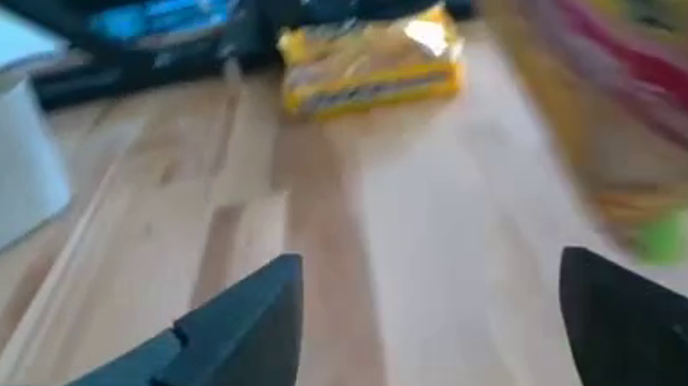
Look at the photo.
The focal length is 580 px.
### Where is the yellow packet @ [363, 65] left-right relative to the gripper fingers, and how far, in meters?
0.023 m left

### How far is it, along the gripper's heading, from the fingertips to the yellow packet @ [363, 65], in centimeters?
30.6 cm

